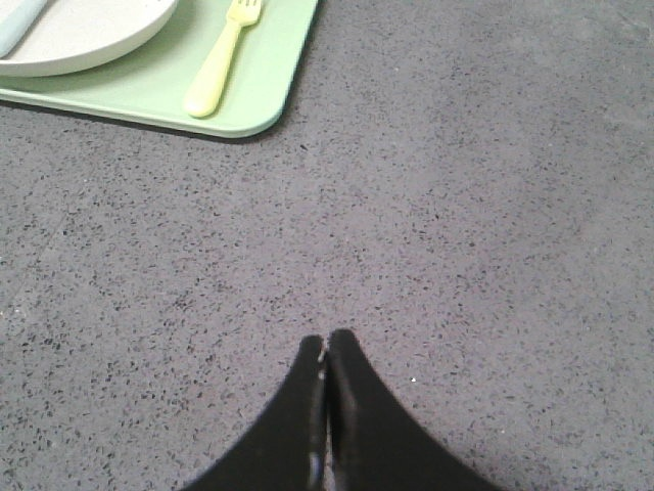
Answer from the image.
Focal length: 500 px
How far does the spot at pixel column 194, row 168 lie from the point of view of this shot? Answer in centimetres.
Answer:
The camera is 31.3cm from the spot at pixel column 194, row 168.
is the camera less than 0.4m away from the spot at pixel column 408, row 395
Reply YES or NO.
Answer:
YES
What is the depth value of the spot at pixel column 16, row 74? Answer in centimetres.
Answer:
Its depth is about 32.6cm.
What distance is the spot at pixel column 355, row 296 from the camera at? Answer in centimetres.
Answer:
That's 26.6cm.
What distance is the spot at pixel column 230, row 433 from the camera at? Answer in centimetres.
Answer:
Close to 22.2cm.
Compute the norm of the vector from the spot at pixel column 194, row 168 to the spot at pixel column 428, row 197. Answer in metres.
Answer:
It comes to 0.146m.
